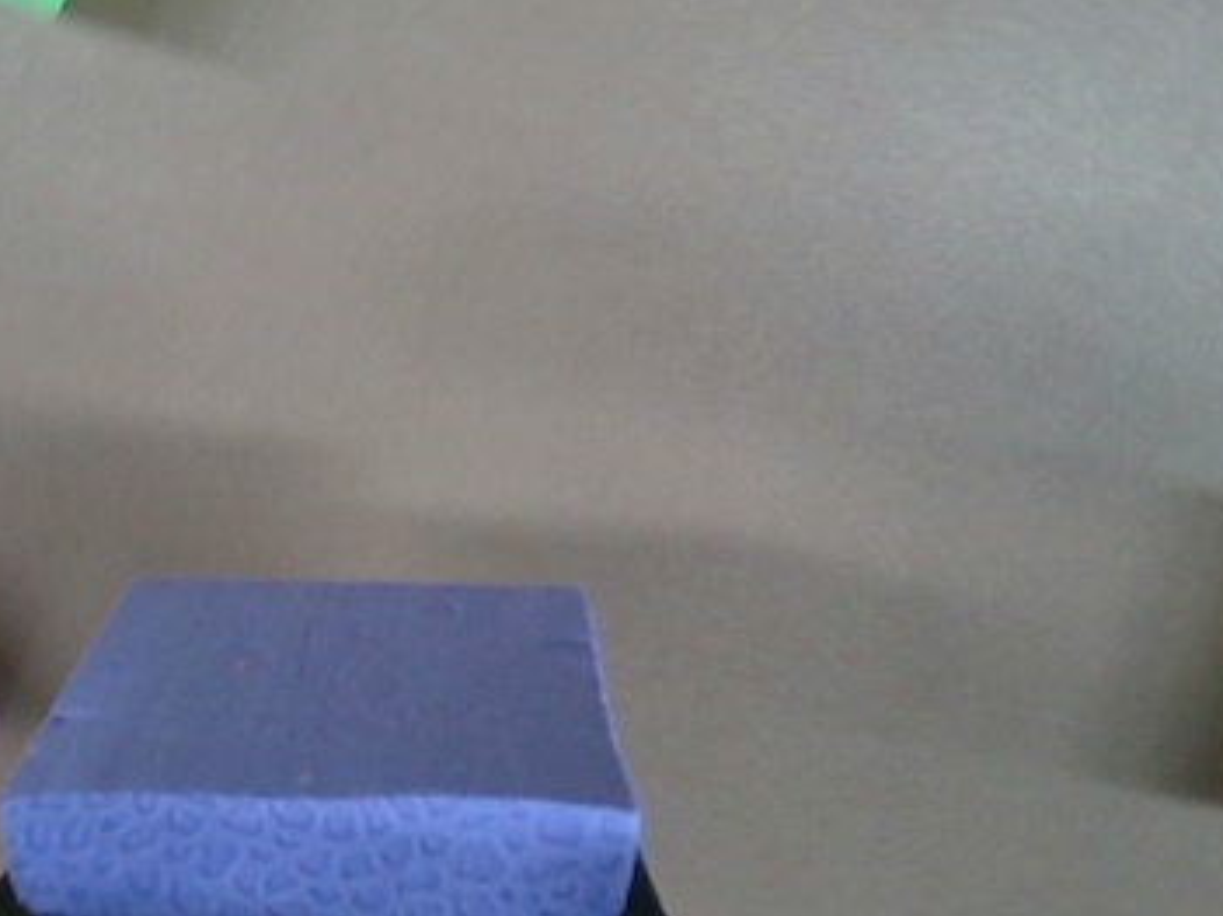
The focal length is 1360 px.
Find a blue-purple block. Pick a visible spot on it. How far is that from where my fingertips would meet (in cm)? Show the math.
Where the fingertips would meet: pixel (337, 911), depth ≈ 16.4 cm
Blue-purple block: pixel (322, 820), depth ≈ 12.4 cm
Forward = object depth - fingertip depth = 12.4 - 16.4 = -4.0 cm
Right of the fingertips ≈ 0.1 cm
Down from the fingertips ≈ -2.4 cm
Total distance = √(forward² + right² + down²) = √((-4.0)² + 0.1² + (-2.4)²) = 4.7 cm
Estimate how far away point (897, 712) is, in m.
0.263
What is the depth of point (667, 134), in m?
0.240
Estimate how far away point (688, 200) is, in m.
0.243
